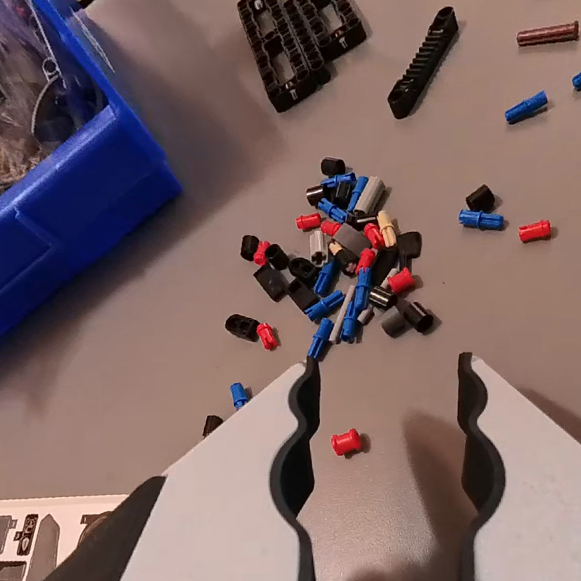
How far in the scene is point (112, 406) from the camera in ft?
0.80

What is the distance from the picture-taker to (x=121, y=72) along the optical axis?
1.373 feet

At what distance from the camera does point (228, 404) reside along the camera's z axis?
0.21 metres

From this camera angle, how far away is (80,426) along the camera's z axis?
0.810 ft

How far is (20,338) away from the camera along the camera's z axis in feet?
1.01

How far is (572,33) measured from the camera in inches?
8.76
